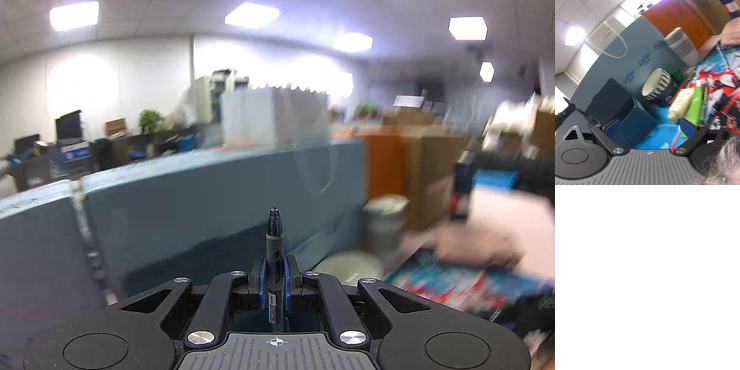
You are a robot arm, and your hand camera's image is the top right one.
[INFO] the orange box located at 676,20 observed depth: 375 mm
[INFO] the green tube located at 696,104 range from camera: 232 mm
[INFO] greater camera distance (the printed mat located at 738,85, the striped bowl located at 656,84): The striped bowl
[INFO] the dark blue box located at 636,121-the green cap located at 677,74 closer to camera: The dark blue box
